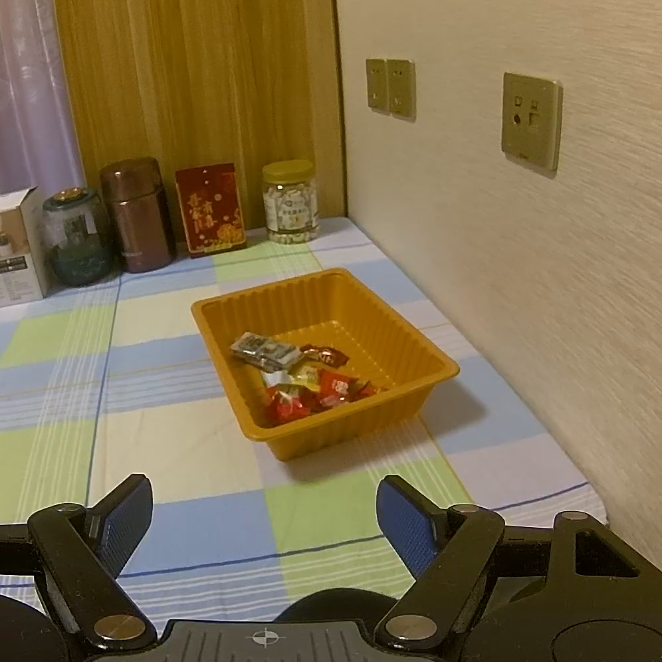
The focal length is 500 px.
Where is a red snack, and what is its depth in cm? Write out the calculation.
Position in the image: (330, 356)
Edges: (303, 346), (346, 362)
Apparent size = sqrt((346 - 303)**2 + (362 - 346)**2) = 46 px
Physical size ~ 5.6 cm
Depth = focal length * physical size / apparent size = 500 * 5.6 / 46 = 60.9 cm
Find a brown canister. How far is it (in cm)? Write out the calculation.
Position in the image: (134, 194)
Edges: (113, 221), (167, 207)
Apparent size = sqrt((167 - 113)**2 + (221 - 207)**2) = 56 px
Physical size ~ 9.9 cm
Depth = focal length * physical size / apparent size = 500 * 9.9 / 56 = 88.4 cm
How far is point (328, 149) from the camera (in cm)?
91.2
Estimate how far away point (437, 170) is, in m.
0.594
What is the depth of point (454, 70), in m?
0.478
